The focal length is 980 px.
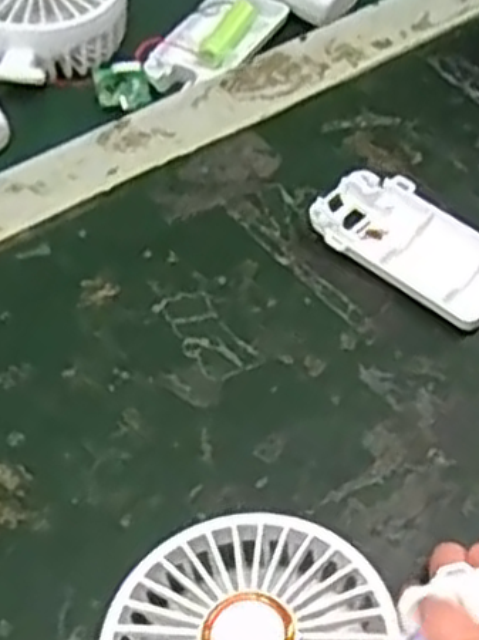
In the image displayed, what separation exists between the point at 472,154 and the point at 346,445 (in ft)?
0.617

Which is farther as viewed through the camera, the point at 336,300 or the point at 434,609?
the point at 336,300

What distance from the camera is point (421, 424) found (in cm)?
38.1

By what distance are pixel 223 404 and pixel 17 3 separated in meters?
0.269

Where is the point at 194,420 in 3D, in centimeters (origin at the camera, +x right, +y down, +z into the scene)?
(-1.8, 4.0, 38.7)

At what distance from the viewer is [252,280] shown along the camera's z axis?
1.427 feet

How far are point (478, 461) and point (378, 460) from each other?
1.53 inches

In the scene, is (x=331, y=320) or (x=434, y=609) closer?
(x=434, y=609)

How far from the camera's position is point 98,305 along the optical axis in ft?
1.411

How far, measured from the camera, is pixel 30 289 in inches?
17.11

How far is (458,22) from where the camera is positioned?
55.8cm

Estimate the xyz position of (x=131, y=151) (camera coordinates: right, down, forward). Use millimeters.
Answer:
(-52, -82, 489)

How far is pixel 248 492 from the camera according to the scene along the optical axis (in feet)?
1.188

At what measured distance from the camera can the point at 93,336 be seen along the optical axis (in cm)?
41.8

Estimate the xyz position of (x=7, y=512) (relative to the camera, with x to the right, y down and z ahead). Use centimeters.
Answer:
(-8.4, 7.1, 36.2)

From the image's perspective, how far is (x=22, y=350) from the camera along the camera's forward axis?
41.3 centimetres

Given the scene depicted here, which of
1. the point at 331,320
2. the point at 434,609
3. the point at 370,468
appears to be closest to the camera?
the point at 434,609

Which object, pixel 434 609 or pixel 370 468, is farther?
pixel 370 468

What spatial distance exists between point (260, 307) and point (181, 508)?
0.337 ft

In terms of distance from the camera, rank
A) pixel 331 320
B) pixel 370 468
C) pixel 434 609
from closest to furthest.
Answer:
pixel 434 609
pixel 370 468
pixel 331 320

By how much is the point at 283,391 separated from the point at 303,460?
1.36 inches

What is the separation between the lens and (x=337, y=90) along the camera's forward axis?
52.4 cm

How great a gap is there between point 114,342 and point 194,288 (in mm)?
44
